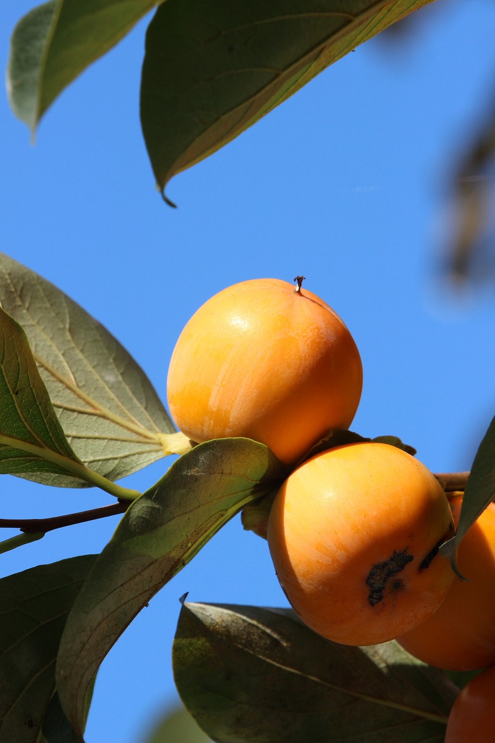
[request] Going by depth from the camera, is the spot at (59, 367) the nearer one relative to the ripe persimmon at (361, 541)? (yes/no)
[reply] no
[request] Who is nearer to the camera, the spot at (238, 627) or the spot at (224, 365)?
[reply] Between the spot at (238, 627) and the spot at (224, 365), the one that comes first in depth is the spot at (224, 365).
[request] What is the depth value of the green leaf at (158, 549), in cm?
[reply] Measured from the camera, the green leaf at (158, 549) is 36.7 cm away.
